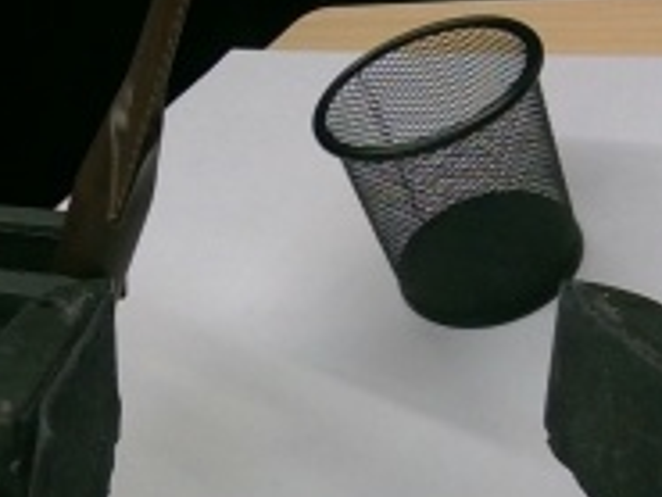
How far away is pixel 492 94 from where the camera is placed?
1.093 ft

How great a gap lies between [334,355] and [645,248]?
139 millimetres

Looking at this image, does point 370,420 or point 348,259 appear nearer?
point 370,420

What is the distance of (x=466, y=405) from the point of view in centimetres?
30.7

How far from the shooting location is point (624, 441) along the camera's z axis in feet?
0.278

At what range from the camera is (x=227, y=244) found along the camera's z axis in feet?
1.489

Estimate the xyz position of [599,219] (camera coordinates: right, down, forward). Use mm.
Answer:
(117, -12, 354)

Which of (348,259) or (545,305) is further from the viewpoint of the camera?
(348,259)

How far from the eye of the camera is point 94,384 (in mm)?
82

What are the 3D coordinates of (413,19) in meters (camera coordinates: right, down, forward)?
(0.062, -0.177, 0.621)

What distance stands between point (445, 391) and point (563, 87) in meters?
0.206

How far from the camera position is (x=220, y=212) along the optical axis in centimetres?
48.4

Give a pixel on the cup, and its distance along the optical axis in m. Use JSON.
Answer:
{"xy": [449, 169], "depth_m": 0.282}

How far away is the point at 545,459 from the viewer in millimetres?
277

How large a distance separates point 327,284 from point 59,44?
1064 mm

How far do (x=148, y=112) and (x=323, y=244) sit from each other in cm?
26.6

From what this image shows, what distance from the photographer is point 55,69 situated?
1.289 meters

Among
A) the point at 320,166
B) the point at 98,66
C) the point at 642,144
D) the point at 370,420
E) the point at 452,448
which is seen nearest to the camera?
the point at 452,448
